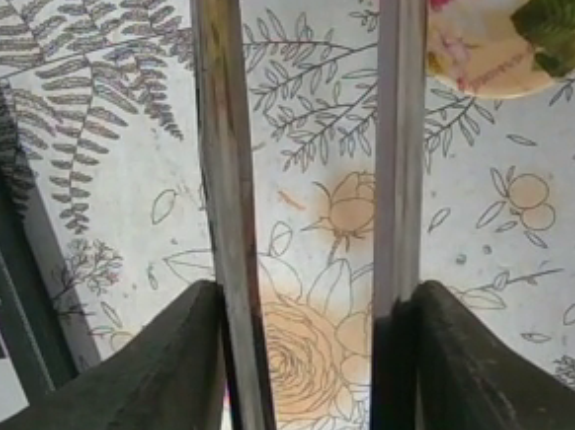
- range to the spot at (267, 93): 22.3 cm
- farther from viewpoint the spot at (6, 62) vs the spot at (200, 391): The spot at (6, 62)
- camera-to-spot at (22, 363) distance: 24.8 cm
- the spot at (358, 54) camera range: 21.3 cm
